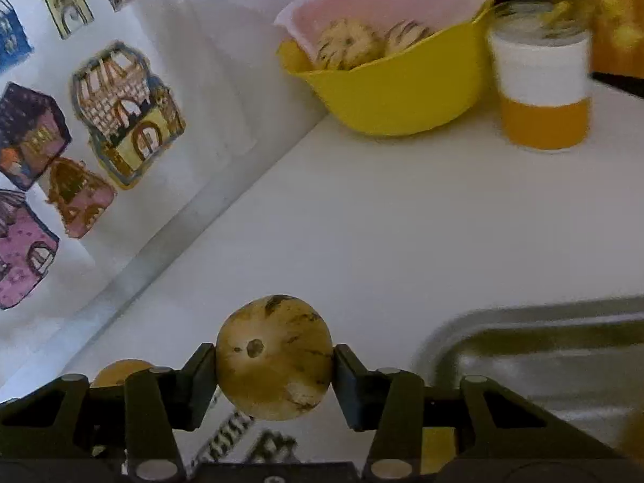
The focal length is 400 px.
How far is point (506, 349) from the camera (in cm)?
17.1
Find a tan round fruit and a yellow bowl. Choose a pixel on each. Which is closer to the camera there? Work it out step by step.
Tan round fruit: at (274, 347), depth ≈ 12.7 cm
Yellow bowl: at (414, 90), depth ≈ 26.9 cm
Comparison: 12.7 < 26.9
Closer: tan round fruit
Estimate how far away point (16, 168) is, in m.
0.226
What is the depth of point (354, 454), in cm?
17.4
